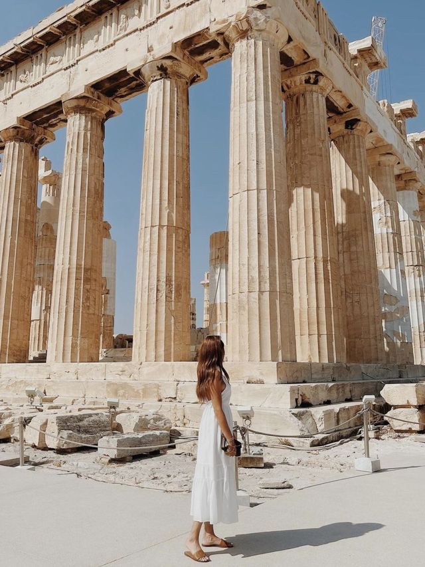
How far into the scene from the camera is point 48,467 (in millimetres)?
7820

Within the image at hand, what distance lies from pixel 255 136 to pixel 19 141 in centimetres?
1285

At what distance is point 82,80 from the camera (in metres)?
18.0

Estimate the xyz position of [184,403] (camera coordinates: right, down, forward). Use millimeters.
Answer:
(-645, 2795, 11555)

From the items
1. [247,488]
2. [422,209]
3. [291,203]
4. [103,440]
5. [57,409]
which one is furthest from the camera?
[422,209]

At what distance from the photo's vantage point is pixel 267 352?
36.5 feet

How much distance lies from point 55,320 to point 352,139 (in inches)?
514

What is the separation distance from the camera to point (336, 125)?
19406 millimetres

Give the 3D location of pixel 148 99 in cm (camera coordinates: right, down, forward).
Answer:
(-202, -581, 1560)

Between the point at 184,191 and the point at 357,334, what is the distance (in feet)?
27.6

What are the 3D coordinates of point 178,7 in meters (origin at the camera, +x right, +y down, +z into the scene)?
(-1.06, -8.50, 15.24)

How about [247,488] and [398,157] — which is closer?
[247,488]

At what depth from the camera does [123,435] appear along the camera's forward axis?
861 cm

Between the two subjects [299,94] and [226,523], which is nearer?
[226,523]

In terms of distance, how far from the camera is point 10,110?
2102 centimetres

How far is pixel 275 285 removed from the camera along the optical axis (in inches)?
461

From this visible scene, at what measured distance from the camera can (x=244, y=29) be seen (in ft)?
43.4

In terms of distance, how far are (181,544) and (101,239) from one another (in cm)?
1512

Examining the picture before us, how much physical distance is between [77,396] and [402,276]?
14.6m

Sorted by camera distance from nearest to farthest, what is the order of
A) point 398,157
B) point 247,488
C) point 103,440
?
point 247,488, point 103,440, point 398,157

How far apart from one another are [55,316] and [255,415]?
950 cm

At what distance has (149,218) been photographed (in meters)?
14.6

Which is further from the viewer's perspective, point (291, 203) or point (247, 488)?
point (291, 203)
